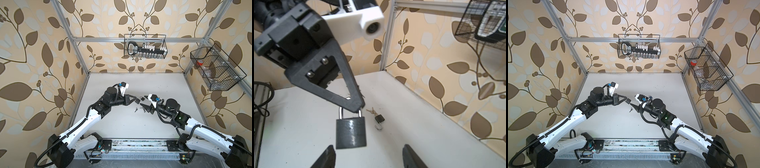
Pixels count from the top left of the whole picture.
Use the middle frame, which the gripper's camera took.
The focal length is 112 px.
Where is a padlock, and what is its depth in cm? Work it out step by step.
Pixel: (350, 133)
Opposite edges: (336, 127), (365, 127)
Size in the image = 365 - 336 = 29 px
Actual size ≈ 3.0 cm
Distance from the camera = focal length × actual size / size in the image = 112 × 3.0 / 29 = 11.6 cm
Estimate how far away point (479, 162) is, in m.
0.380
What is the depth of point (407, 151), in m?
0.087
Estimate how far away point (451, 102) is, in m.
0.547
